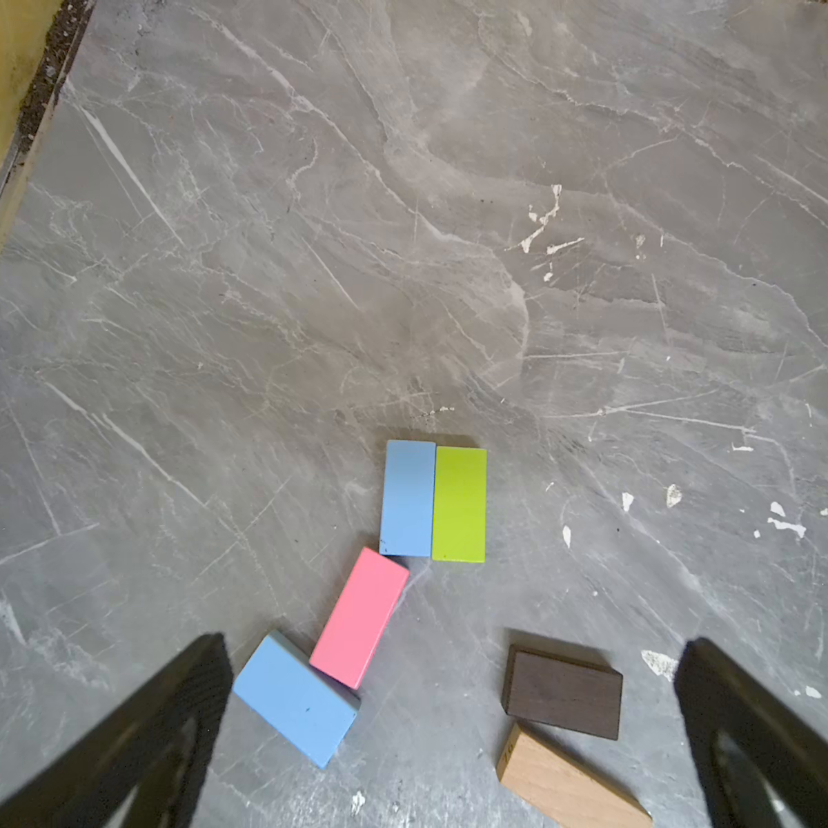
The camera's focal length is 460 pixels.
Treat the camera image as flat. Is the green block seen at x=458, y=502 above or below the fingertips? The green block seen at x=458, y=502 appears above the fingertips in the camera image.
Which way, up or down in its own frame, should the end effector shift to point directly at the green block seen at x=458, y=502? For pointing at the green block seen at x=458, y=502, the required vertical shift in the gripper's frame is down.
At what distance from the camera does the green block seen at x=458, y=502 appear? Estimated at 26.4 cm.
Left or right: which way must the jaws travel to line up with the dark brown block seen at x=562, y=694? Right, no doubt.
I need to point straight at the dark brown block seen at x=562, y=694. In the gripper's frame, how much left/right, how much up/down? Move the gripper 6.2 cm to the right and 14.9 cm down.
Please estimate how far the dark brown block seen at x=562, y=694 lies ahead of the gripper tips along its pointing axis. Around 8.9 cm to go.
